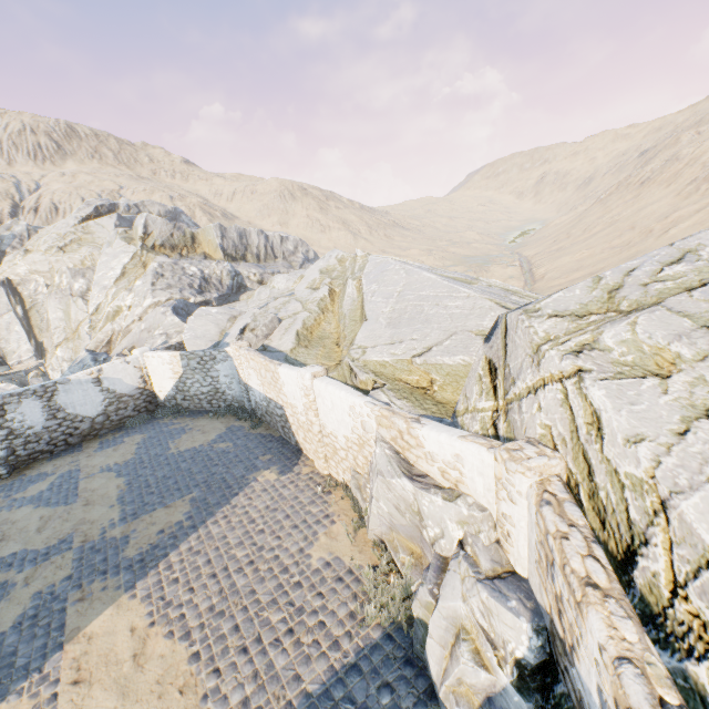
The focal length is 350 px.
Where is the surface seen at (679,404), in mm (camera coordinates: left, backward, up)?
(-4285, -4672, -664)

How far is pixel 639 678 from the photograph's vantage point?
263 cm

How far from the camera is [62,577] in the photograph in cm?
830

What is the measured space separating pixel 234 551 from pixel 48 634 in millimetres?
3581

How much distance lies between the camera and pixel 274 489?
10.4m

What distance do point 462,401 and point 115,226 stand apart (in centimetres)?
4531

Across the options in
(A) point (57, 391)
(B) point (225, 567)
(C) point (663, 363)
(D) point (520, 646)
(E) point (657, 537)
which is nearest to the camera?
(E) point (657, 537)

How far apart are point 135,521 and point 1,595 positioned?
2.78m

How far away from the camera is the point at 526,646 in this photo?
4254mm

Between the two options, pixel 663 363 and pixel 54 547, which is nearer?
pixel 663 363

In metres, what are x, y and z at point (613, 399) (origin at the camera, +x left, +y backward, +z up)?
(-3.63, -4.97, -0.63)

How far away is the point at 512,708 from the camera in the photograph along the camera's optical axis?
405 cm

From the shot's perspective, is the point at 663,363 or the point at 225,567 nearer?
the point at 663,363

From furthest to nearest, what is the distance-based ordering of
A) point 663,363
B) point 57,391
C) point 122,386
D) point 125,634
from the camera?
point 122,386 > point 57,391 > point 125,634 > point 663,363

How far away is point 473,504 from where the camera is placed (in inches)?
230

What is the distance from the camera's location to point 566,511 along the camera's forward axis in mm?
4125

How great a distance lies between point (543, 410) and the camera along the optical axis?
5.89m

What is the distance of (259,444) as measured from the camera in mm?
13055

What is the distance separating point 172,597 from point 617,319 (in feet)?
33.4

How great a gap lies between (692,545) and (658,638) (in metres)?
0.96

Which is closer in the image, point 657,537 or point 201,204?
point 657,537

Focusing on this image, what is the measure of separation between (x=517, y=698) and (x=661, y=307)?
610 cm

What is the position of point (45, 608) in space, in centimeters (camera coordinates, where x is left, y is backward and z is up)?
(656, -754, -541)
